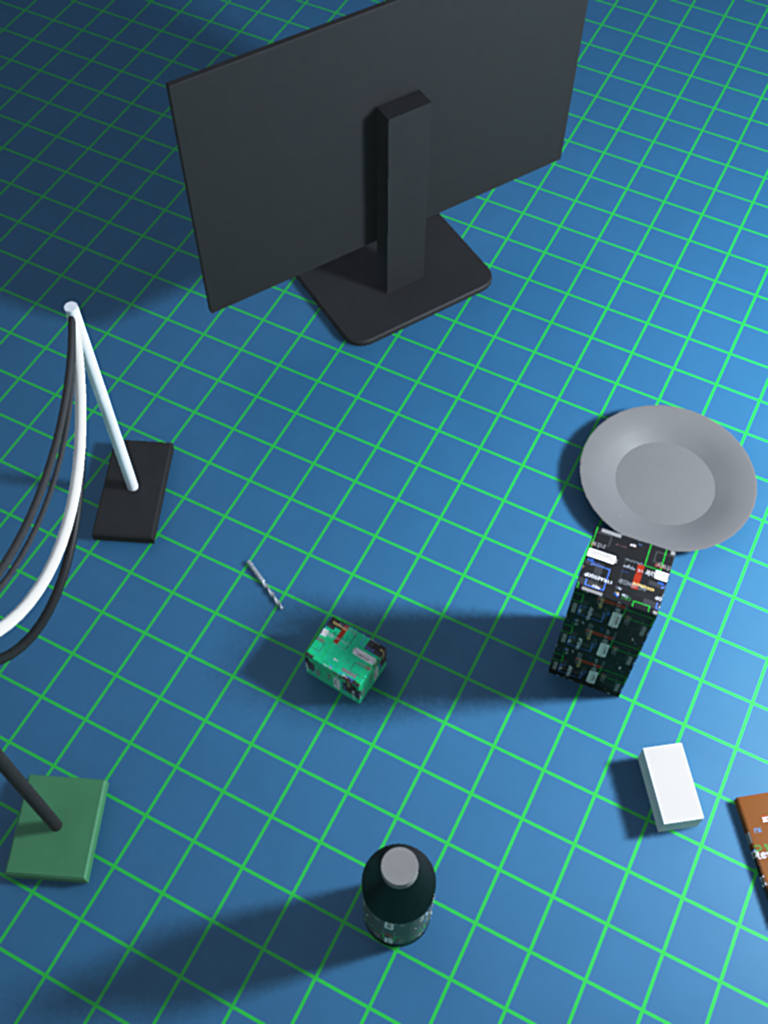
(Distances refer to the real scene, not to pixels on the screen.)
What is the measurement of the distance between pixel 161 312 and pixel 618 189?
2.127 feet

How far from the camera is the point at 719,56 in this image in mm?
1697

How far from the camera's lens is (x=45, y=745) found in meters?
1.12

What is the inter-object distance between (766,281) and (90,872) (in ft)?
3.55

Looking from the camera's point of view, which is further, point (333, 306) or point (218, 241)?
point (333, 306)

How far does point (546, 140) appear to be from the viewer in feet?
4.64

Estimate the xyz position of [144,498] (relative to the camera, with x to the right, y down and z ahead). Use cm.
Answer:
(-27.0, -1.5, 125.8)

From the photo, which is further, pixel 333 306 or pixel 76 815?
pixel 333 306

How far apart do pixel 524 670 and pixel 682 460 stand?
331 millimetres

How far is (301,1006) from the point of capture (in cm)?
99.5

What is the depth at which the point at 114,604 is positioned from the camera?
1.21 meters

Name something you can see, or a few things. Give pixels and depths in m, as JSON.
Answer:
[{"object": "box", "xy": [345, 659], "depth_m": 1.123}, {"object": "monitor", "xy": [371, 151], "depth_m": 1.258}]

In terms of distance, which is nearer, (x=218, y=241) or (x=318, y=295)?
(x=218, y=241)

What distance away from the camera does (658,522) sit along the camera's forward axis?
1257mm

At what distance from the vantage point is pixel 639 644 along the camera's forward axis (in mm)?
1043

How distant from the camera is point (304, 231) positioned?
1.30 m

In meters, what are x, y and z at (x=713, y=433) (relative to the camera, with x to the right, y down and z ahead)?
(0.386, -0.092, 1.307)

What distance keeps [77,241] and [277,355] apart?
1.108 ft
